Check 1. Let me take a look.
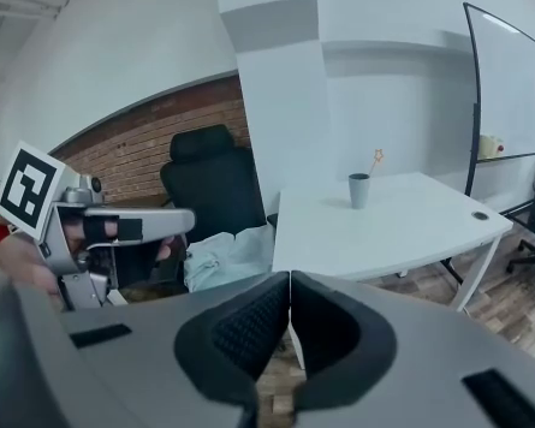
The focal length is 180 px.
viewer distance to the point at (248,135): 1030 mm
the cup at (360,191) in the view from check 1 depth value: 576 mm
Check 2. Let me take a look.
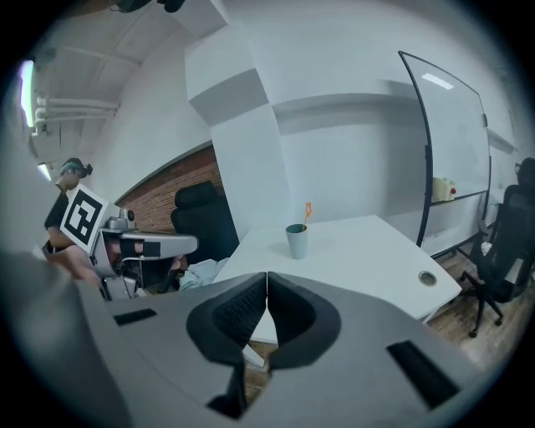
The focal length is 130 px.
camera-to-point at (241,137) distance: 659 mm
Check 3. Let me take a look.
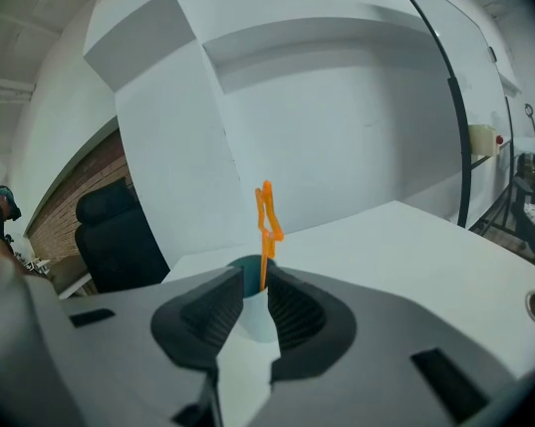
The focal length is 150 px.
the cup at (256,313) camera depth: 157 mm
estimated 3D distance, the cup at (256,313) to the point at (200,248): 420 mm
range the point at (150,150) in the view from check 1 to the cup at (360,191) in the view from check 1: 1367 mm
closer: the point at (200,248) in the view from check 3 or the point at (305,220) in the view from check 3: the point at (200,248) in the view from check 3
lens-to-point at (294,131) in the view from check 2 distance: 739 mm
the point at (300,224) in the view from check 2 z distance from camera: 472 mm
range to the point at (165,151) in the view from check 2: 862 mm
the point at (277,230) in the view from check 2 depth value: 732 mm
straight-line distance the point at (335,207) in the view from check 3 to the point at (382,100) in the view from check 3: 555 mm
